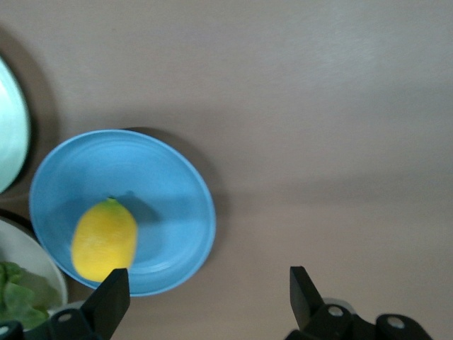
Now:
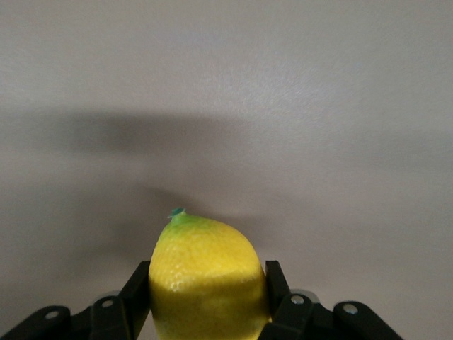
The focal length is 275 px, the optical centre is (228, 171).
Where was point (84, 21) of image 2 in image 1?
out of view
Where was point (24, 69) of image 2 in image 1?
out of view
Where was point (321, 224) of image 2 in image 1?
out of view
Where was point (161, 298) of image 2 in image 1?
moved
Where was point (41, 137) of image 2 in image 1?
[367, 38]
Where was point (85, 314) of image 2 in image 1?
on the gripper
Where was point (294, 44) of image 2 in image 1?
out of view
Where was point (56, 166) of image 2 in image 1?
[375, 62]
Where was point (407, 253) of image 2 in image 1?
out of view
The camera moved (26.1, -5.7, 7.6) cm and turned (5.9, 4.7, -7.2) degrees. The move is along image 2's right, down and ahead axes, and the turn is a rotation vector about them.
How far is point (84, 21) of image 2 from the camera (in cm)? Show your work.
Match in image 1: out of view, so can't triangulate
Estimated depth: about 18.7 cm
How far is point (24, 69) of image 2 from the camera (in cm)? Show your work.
Match in image 1: out of view, so can't triangulate
Estimated depth: about 19.1 cm
